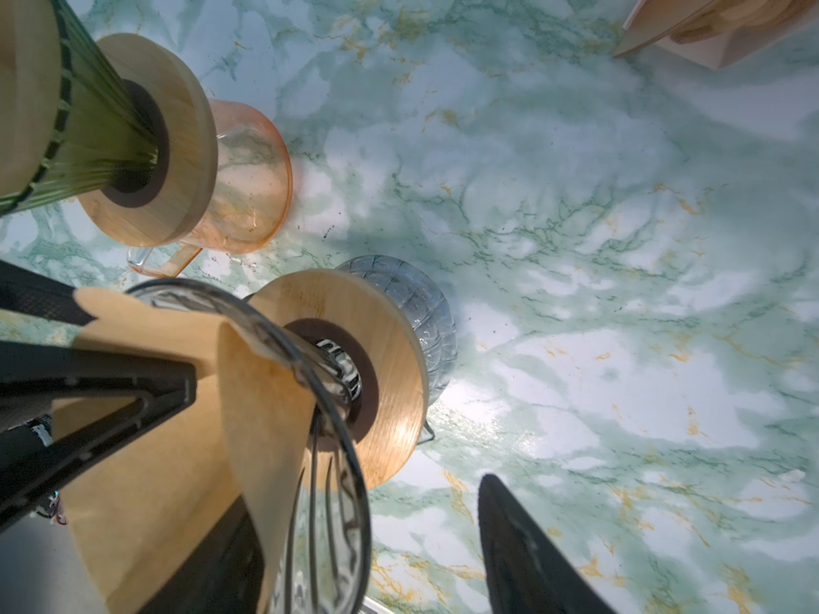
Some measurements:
left shift needed to align gripper with the green dripper at (88,144)? Return a boolean.

True

Work out how far the green dripper at (88,144) is from the camera's viewpoint.

Approximately 0.131m.

gripper cam: up or down to line up with the green dripper at (88,144)?

Up.

